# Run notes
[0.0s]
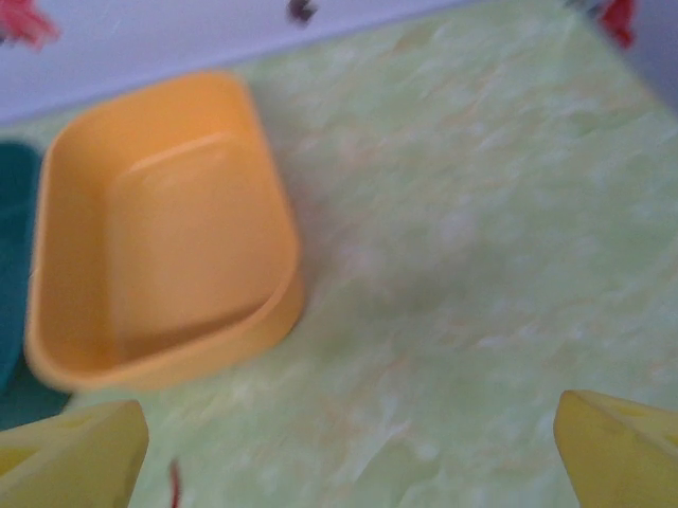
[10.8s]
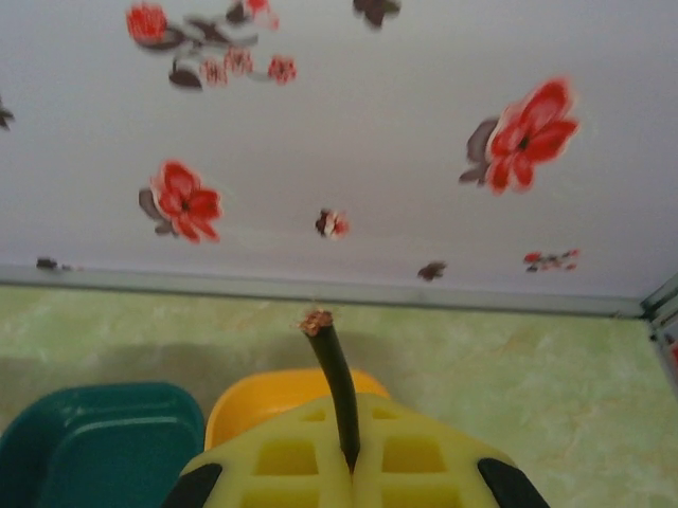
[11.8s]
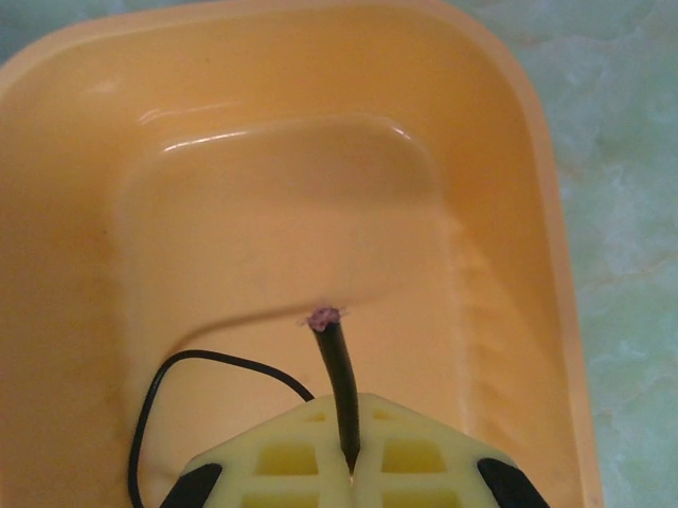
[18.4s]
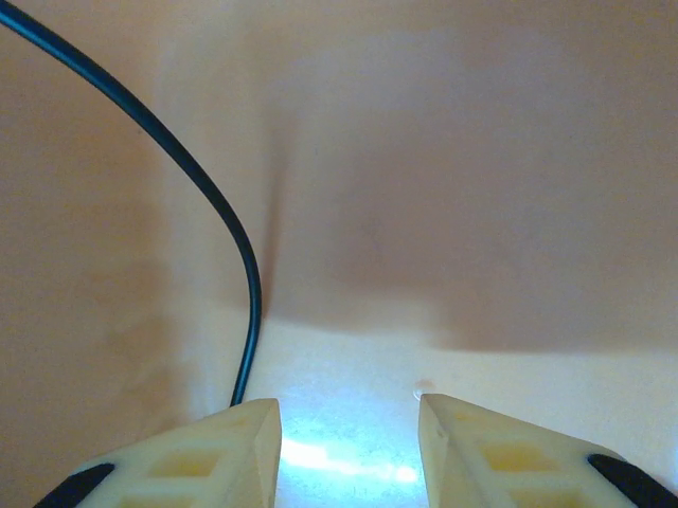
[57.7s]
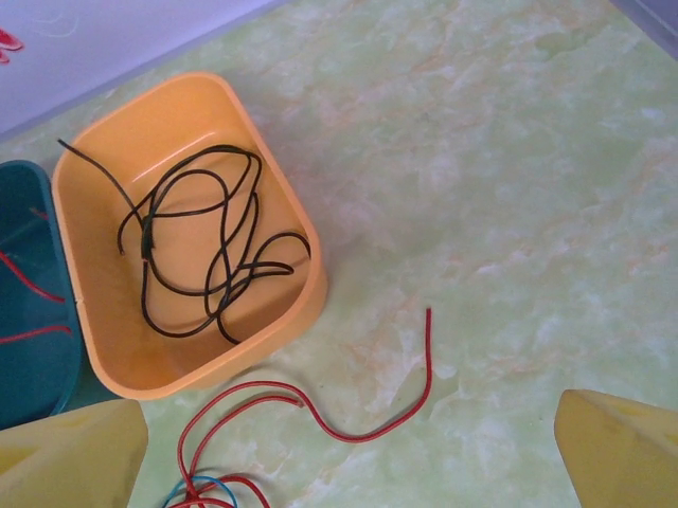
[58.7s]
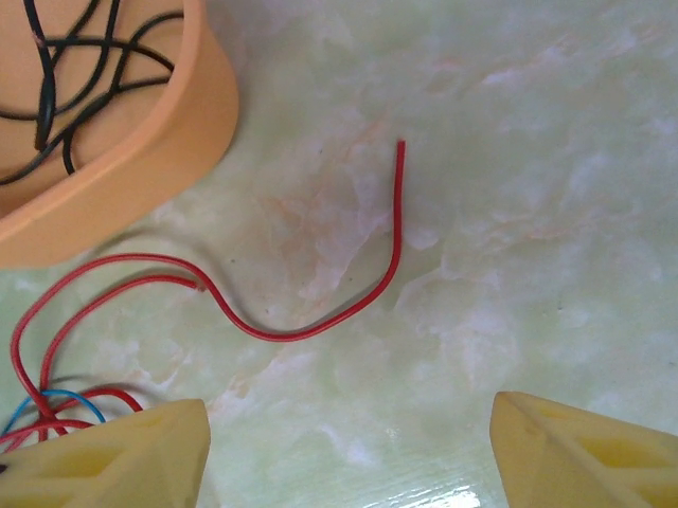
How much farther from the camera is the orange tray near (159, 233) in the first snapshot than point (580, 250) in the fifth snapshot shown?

58mm

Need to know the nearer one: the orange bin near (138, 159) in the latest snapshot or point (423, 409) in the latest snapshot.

the orange bin near (138, 159) in the latest snapshot

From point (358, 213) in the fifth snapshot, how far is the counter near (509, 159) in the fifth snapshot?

123mm

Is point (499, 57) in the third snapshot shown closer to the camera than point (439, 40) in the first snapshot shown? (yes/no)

yes

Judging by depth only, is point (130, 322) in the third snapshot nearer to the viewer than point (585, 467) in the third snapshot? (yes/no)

no

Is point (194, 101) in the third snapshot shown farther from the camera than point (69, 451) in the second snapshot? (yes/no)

no

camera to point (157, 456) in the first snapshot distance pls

252mm

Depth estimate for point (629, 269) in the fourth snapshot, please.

98mm

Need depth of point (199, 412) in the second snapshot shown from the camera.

352mm

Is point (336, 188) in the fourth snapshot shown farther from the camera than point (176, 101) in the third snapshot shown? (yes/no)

no

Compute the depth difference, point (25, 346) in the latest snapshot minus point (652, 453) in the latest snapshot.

130mm

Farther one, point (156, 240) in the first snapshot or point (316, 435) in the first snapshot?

point (156, 240) in the first snapshot

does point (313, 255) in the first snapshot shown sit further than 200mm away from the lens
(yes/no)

yes

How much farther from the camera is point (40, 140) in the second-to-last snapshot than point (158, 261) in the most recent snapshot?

263mm

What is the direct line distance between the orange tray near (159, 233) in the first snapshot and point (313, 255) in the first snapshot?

133mm

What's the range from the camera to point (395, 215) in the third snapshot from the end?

104mm

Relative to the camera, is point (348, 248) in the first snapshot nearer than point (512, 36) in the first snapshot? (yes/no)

yes

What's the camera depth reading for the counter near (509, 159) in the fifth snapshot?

317mm

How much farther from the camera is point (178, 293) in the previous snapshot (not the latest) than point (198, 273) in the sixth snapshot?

150mm

